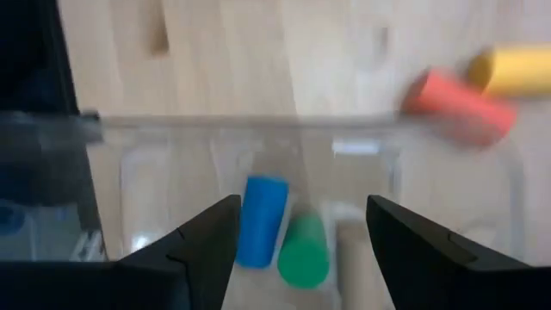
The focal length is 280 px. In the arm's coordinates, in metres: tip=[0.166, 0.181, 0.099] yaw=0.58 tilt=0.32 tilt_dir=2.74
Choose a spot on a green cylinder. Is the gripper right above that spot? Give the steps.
Green cylinder: pixel (303, 251)
Going straight down, the gripper lands at: (317, 167)
Offset right in the image: about -0.005 m
Offset up in the image: about -0.046 m
Image right, in the arm's axes = (cos(yaw), sin(yaw)) = (cos(0.58), sin(0.58)) = (0.836, 0.548)
Image up, in the arm's axes = (-sin(yaw), cos(yaw)) = (-0.548, 0.836)
Move = offset right * image right + offset up * image up = -0.005 * (0.836, 0.548) + (-0.046) * (-0.548, 0.836) = (0.021, -0.041) m
Goal = tip + move = (0.166, 0.181) + (0.021, -0.041) = (0.187, 0.140) m
Length of the move = sqrt(0.021^2 + (-0.041)^2) = 0.046 m
Lined up (within 0.02 m)? 0.046 >= 0.02, so no
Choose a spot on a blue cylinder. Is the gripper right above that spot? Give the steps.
Blue cylinder: pixel (260, 220)
Going straight down, the gripper lands at: (317, 167)
Offset right in the image: about -0.037 m
Offset up in the image: about -0.035 m
Image right, in the arm's axes = (cos(yaw), sin(yaw)) = (cos(0.58), sin(0.58)) = (0.836, 0.548)
Image up, in the arm's axes = (-sin(yaw), cos(yaw)) = (-0.548, 0.836)
Move = offset right * image right + offset up * image up = -0.037 * (0.836, 0.548) + (-0.035) * (-0.548, 0.836) = (-0.012, -0.050) m
Goal = tip + move = (0.166, 0.181) + (-0.012, -0.050) = (0.154, 0.131) m
Length of the move = sqrt((-0.012)^2 + (-0.050)^2) = 0.051 m
Lined up (within 0.02 m)? 0.051 >= 0.02, so no
